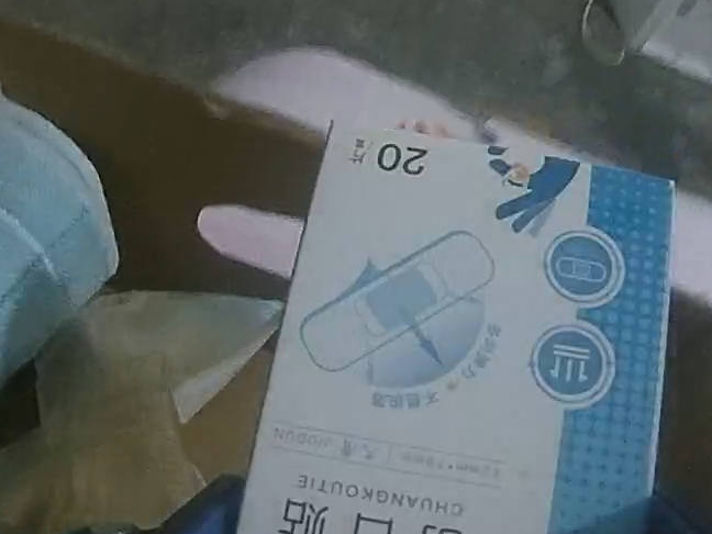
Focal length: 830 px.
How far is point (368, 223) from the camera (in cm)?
13.7
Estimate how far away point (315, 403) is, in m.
0.127
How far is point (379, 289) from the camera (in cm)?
13.3
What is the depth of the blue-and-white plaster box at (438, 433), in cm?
12.9
